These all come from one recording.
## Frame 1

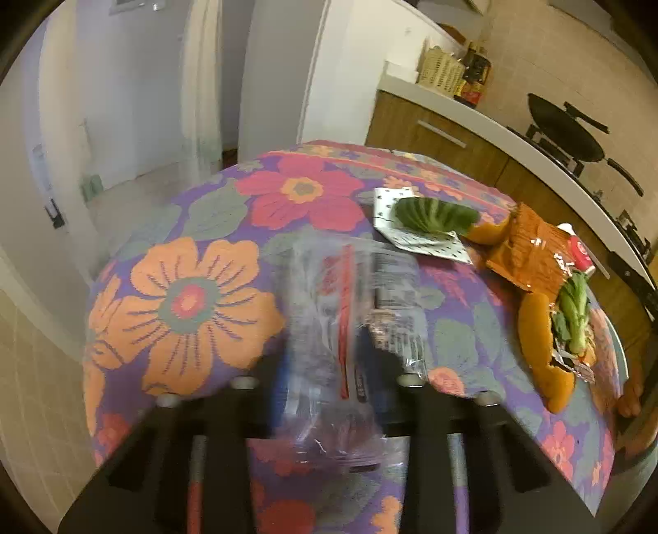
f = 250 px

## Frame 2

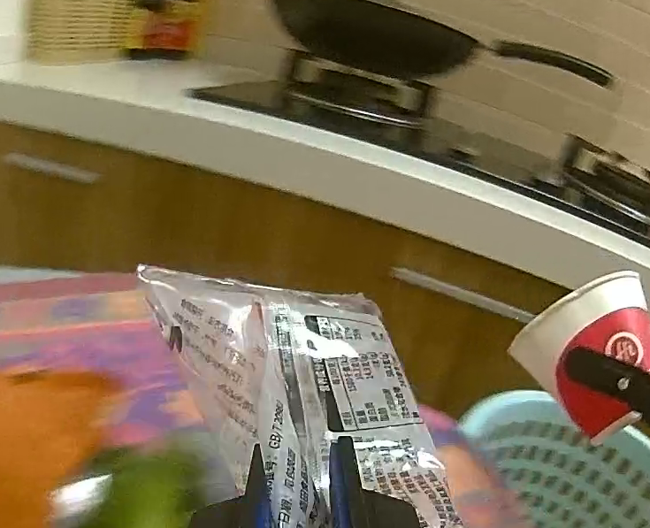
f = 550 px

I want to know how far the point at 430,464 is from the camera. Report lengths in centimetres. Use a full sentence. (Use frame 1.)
The distance between the lens and the point at 430,464 is 5 cm.
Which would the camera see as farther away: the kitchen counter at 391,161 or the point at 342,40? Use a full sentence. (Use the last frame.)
Between the kitchen counter at 391,161 and the point at 342,40, the one lying at greater depth is the point at 342,40.
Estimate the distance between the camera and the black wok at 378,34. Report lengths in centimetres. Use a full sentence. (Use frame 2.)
The distance between the lens and the black wok at 378,34 is 64 cm.
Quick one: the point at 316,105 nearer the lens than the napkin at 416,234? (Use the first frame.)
No
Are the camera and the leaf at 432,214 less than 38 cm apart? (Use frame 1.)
Yes
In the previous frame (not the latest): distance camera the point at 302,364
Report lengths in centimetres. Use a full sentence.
The camera sees the point at 302,364 at a depth of 11 cm.
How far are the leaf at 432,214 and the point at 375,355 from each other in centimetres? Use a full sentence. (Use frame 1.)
The leaf at 432,214 and the point at 375,355 sit about 13 cm from each other.
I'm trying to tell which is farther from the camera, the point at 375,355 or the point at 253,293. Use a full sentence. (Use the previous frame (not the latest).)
Of the point at 375,355 and the point at 253,293, the more distant from the viewpoint is the point at 253,293.
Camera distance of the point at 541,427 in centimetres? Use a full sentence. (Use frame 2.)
The camera is separated from the point at 541,427 by 51 cm.
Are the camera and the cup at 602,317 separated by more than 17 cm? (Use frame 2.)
Yes
